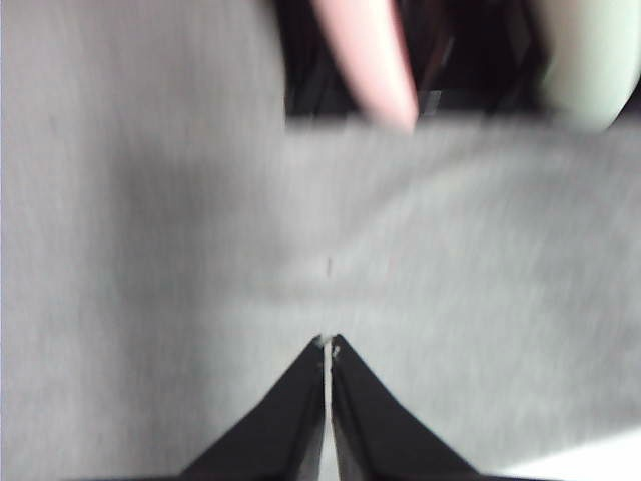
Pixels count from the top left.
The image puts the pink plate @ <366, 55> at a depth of 212 mm.
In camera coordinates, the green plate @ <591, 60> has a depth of 247 mm.
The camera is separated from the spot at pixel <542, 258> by 345 mm.
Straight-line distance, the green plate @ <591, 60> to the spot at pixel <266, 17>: 210 mm.
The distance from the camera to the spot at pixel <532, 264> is 341 mm.
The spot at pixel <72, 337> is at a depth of 242 mm.
